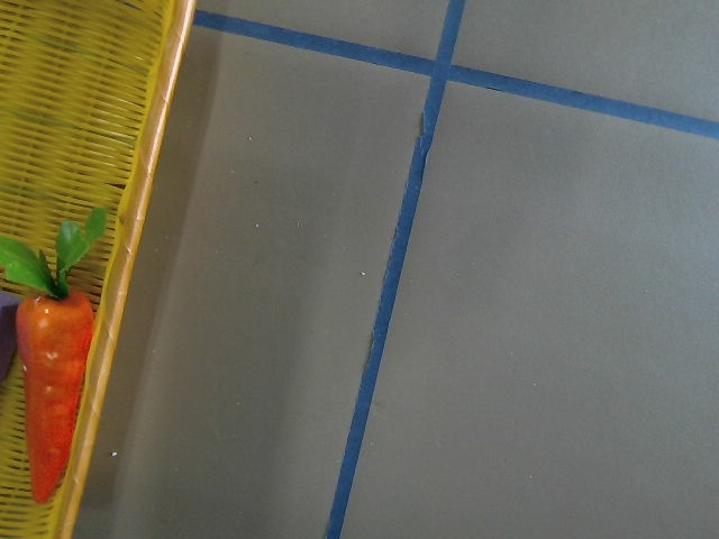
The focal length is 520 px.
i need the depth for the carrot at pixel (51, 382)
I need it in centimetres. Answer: 31.4 cm from the camera.
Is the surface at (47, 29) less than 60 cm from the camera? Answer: Yes
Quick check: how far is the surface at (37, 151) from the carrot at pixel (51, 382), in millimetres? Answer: Roughly 149 mm.
